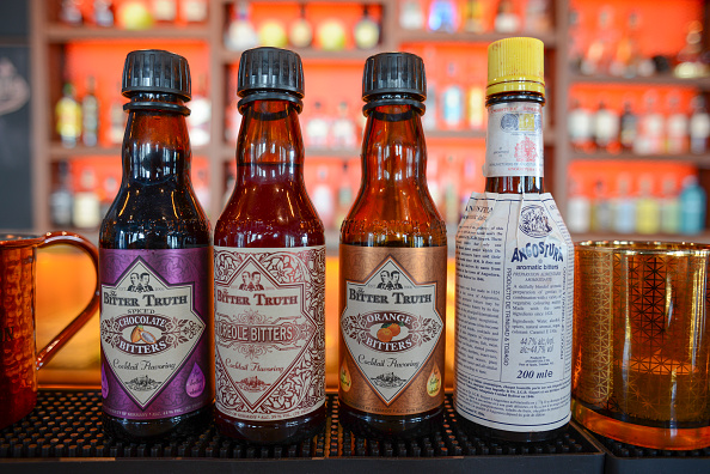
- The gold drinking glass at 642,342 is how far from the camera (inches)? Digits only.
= 10.7
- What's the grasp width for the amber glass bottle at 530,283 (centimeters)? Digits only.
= 5.2
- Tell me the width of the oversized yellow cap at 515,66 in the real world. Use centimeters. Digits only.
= 2.8
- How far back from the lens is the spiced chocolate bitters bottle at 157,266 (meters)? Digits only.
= 0.287
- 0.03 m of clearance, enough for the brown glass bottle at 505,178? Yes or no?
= No
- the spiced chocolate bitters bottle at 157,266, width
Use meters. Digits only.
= 0.053
